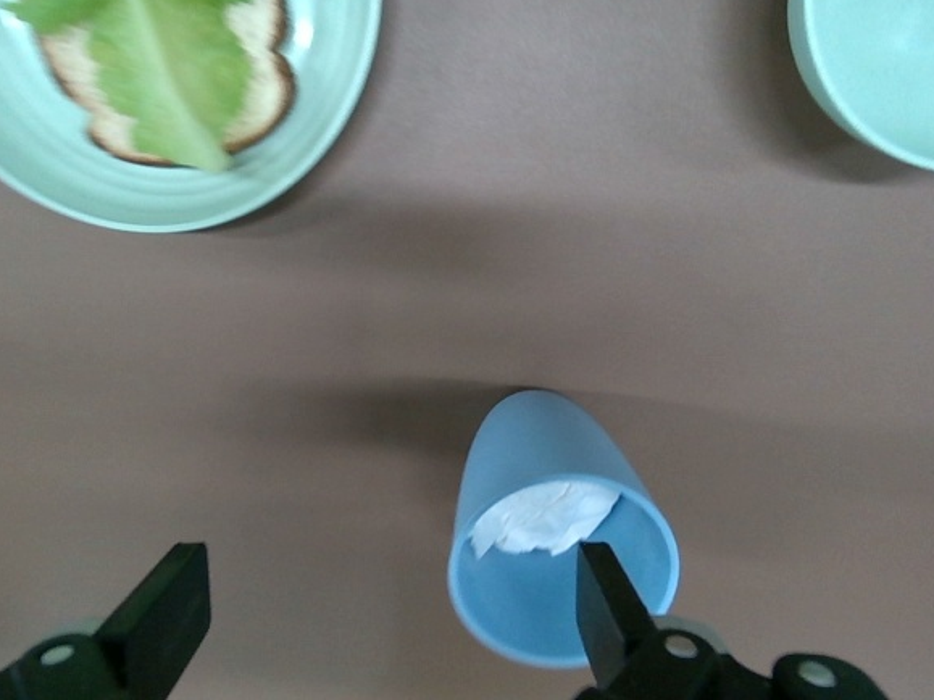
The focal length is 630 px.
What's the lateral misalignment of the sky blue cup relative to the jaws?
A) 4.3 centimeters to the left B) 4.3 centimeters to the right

B

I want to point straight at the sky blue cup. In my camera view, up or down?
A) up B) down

B

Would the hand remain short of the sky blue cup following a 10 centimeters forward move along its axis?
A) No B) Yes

A

